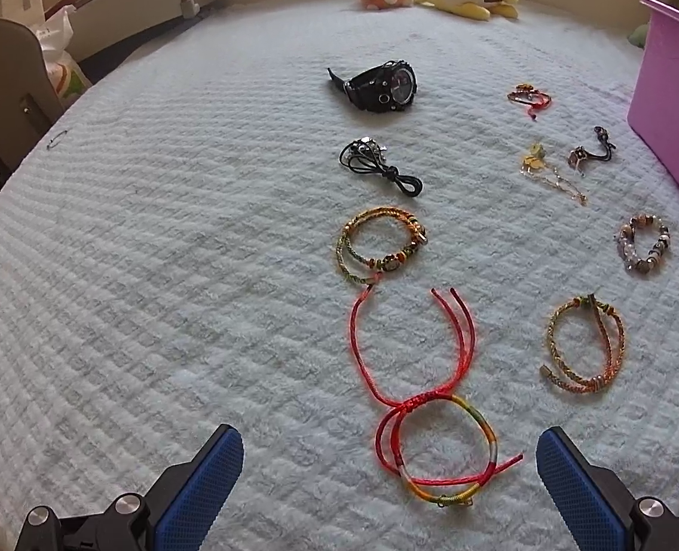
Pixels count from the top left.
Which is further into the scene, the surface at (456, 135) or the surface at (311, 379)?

The surface at (456, 135).

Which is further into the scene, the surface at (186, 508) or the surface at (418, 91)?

The surface at (418, 91).

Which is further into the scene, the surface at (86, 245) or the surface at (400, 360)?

The surface at (86, 245).

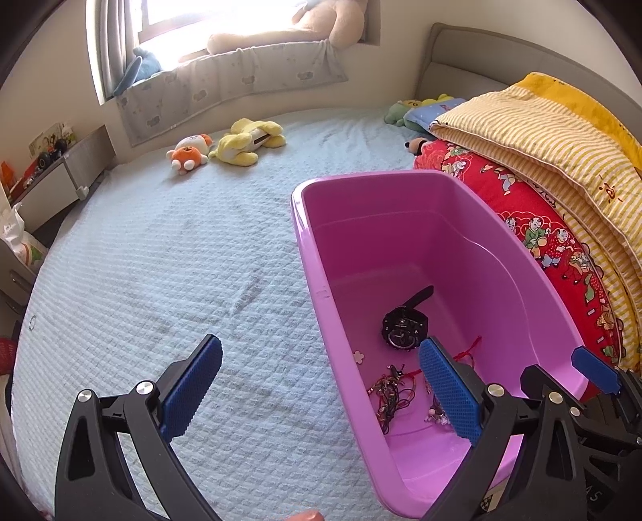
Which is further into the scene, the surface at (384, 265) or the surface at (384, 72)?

The surface at (384, 72).

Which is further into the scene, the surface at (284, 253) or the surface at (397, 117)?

The surface at (397, 117).

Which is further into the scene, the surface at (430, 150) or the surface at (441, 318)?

The surface at (430, 150).

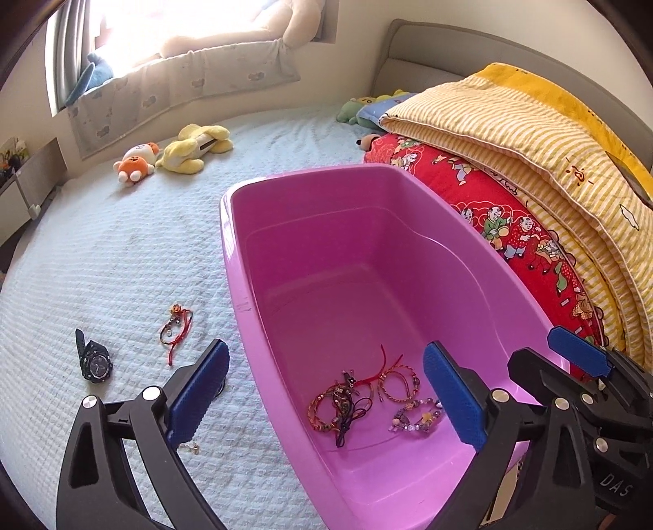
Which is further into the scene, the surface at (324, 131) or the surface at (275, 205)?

The surface at (324, 131).

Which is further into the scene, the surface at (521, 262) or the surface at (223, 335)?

The surface at (223, 335).

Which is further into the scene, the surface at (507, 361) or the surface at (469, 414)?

The surface at (507, 361).

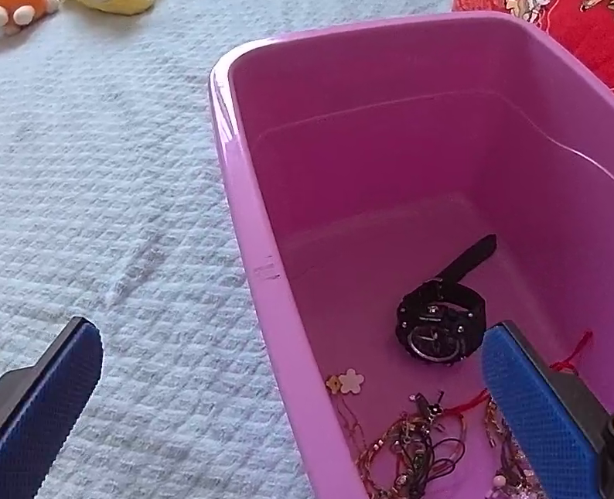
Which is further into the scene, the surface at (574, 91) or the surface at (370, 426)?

The surface at (370, 426).

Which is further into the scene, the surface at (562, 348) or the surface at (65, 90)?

The surface at (65, 90).

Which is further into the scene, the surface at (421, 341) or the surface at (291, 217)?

The surface at (291, 217).

